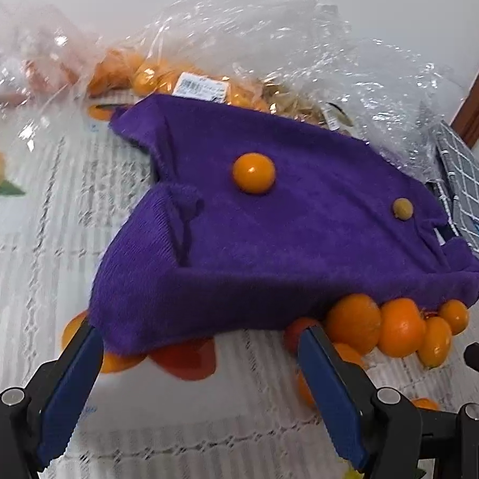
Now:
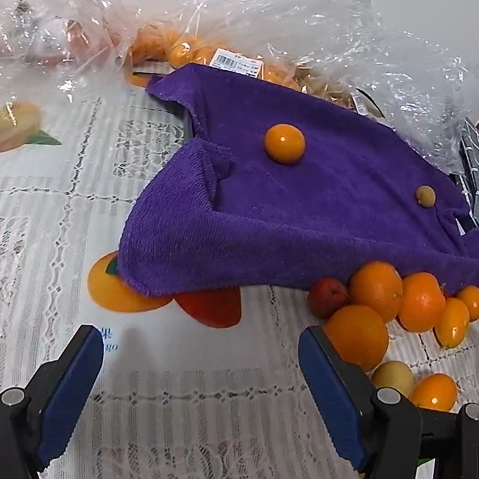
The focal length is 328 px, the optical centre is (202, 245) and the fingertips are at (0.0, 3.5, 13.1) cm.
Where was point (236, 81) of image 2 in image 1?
[201, 108]
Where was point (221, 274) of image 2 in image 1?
[193, 325]
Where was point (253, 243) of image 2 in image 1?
[223, 291]
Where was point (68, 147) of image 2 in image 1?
[33, 196]
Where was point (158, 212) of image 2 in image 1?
[124, 271]
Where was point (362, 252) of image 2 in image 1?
[337, 284]
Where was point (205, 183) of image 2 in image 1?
[170, 235]
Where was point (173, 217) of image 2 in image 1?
[140, 275]
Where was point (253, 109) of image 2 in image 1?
[220, 135]
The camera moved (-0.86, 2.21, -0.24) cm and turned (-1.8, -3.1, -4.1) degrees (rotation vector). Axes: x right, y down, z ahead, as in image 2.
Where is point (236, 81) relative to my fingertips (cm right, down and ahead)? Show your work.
Same point in image 1: (201, 108)
Lens distortion: too large to triangulate
Estimated depth ~ 29.4 cm
Right of the camera ~ 3.3 cm
Down from the camera ~ -16.2 cm
From the fingertips = (right, down, depth) - fingertips = (3.3, -16.2, 29.4) - (0.0, 3.5, 13.1) = (3.3, -19.7, 16.3) cm
If I closed now, would that point be between the fingertips? no
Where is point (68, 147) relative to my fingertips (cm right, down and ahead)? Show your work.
Same point in image 1: (33, 196)
Lens distortion: too large to triangulate
Estimated depth ~ 21.9 cm
Right of the camera ~ -9.9 cm
Down from the camera ~ -7.2 cm
From the fingertips = (right, down, depth) - fingertips = (-9.9, -7.2, 21.9) - (0.0, 3.5, 13.1) = (-9.9, -10.7, 8.8) cm
If I closed now, would that point be between the fingertips? no
